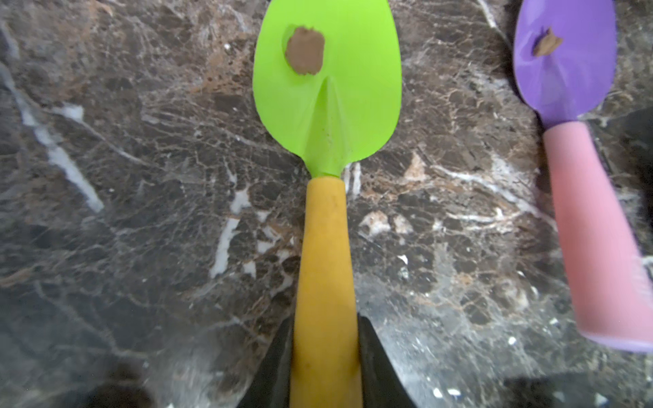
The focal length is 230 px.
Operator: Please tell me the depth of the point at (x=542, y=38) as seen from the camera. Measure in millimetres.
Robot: Approximately 135 mm
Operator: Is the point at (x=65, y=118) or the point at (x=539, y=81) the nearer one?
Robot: The point at (x=65, y=118)
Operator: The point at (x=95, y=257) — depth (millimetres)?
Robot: Approximately 96 mm
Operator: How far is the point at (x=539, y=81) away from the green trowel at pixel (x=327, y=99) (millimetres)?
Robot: Approximately 134 mm
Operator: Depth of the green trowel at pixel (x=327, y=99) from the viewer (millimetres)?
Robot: Approximately 101 mm
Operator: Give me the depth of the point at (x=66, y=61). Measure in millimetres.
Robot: Approximately 100 mm
